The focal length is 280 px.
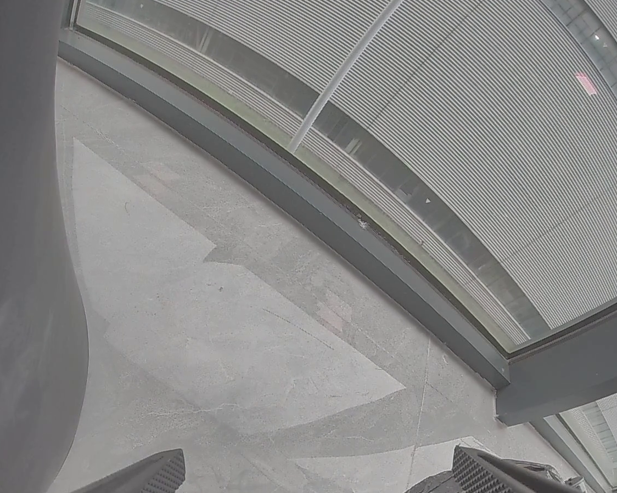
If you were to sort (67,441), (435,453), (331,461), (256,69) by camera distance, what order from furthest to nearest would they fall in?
(256,69) > (435,453) > (331,461) > (67,441)

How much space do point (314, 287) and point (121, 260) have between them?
0.889ft

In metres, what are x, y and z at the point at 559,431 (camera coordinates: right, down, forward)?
(0.769, 0.512, 0.549)

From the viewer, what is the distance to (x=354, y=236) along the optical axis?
49.4cm

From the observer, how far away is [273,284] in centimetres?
39.7

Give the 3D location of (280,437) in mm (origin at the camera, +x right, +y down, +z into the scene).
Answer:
(-33, 212, 270)

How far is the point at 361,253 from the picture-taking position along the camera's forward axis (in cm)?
49.7

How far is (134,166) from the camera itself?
0.394 meters

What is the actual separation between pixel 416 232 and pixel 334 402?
351mm

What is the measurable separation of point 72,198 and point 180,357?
25.6 centimetres

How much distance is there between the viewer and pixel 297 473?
251mm

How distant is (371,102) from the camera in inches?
17.72

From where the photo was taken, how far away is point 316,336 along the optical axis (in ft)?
1.249

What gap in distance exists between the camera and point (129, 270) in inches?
11.83

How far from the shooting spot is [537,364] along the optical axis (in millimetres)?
467

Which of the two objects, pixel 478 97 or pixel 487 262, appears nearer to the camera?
pixel 478 97

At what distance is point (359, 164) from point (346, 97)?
11.7 centimetres

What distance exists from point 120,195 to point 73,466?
328mm

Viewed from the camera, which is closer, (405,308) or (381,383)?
(381,383)

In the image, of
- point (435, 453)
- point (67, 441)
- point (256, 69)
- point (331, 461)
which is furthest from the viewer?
point (256, 69)

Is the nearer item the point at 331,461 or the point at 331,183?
the point at 331,461

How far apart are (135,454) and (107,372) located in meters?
0.085

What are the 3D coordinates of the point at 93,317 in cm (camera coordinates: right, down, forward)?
(-22.6, 6.3, 24.7)
